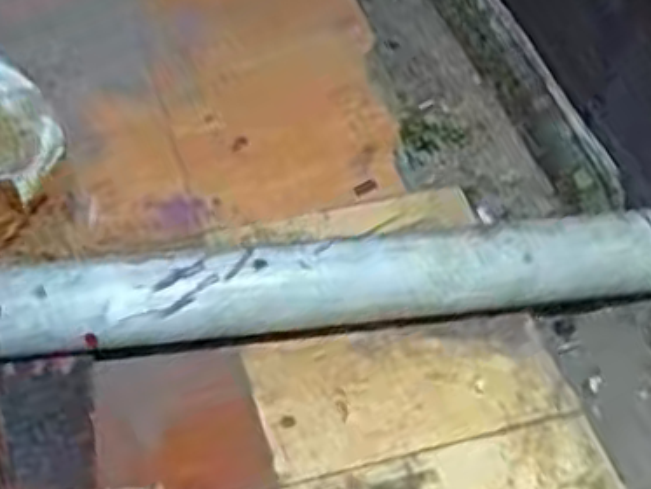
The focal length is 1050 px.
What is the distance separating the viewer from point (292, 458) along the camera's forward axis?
1302mm

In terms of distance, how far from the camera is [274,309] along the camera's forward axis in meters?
1.365

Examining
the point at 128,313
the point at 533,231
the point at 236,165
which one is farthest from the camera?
the point at 236,165

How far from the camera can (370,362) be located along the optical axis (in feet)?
4.548

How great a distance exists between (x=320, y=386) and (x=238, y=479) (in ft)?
0.509

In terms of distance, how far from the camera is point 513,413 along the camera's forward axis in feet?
4.486

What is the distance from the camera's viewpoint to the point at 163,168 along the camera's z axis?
5.167ft

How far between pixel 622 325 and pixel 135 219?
0.701 metres

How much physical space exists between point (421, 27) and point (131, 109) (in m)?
0.548

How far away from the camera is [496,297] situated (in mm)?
1429

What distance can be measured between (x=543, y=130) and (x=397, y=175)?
0.242 meters

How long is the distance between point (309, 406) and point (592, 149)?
0.617m

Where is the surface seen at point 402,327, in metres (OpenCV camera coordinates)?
(0.101, 0.107, 1.414)

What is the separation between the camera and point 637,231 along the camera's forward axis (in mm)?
1436

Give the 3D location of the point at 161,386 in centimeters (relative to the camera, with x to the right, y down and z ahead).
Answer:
(-20.5, 17.5, 133.4)

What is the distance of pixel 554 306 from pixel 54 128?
0.737 m

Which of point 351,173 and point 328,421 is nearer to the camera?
point 328,421

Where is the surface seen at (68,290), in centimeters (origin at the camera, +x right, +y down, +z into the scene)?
(-31.4, 5.6, 129.2)

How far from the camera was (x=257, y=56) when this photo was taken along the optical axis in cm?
186.3

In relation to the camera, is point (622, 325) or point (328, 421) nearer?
point (328, 421)

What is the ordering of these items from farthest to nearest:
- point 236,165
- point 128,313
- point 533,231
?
1. point 236,165
2. point 533,231
3. point 128,313

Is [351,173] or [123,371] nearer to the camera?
[123,371]

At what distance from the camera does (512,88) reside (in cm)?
171.2
